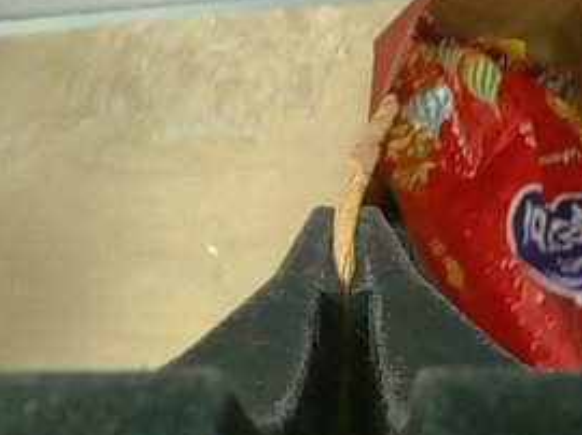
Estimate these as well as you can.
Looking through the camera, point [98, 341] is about 45.8 cm away.
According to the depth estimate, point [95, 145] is 48.6 cm from the camera.
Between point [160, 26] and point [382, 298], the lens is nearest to point [382, 298].
